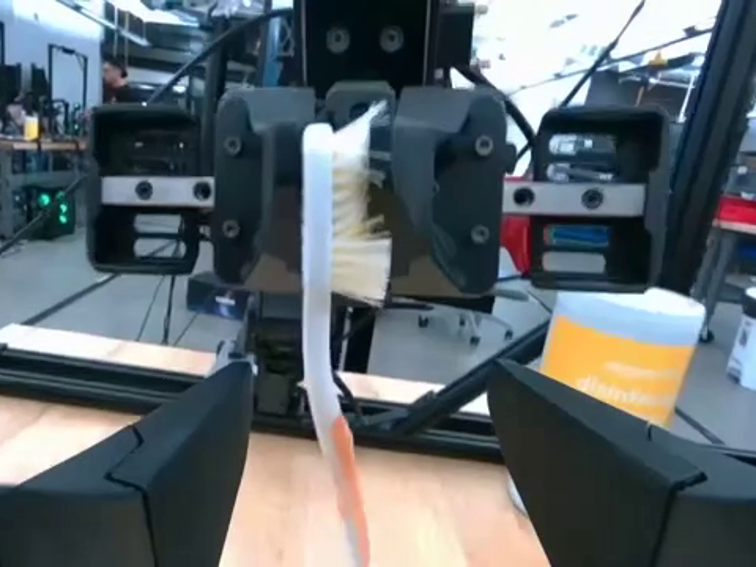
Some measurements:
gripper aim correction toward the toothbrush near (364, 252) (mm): 2 to the left, 29 up
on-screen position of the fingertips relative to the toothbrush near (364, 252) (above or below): below
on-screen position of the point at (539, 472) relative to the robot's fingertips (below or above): below
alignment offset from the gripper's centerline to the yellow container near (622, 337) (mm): 218 to the right, 110 down
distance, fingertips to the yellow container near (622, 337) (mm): 351
